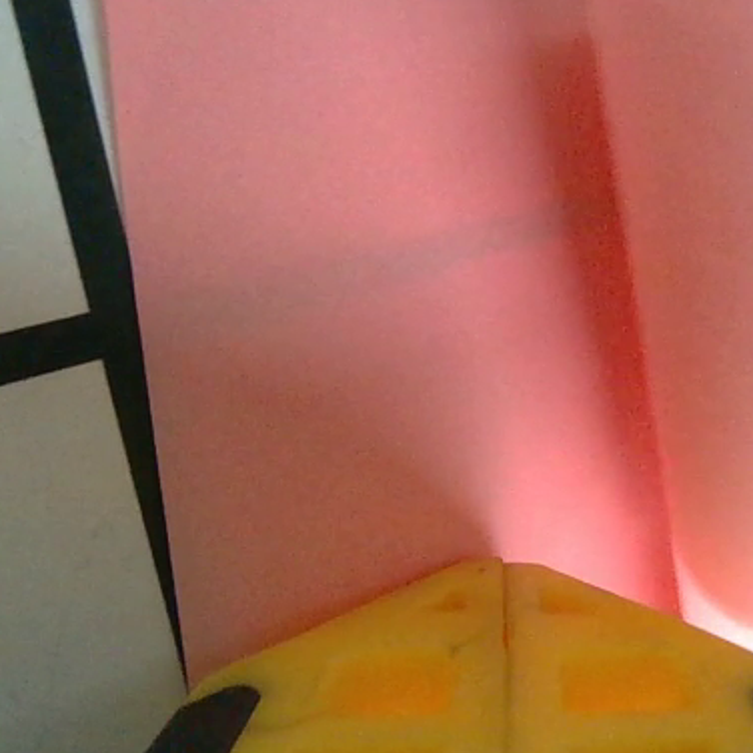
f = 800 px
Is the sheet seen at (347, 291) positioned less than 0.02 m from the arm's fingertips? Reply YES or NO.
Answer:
NO
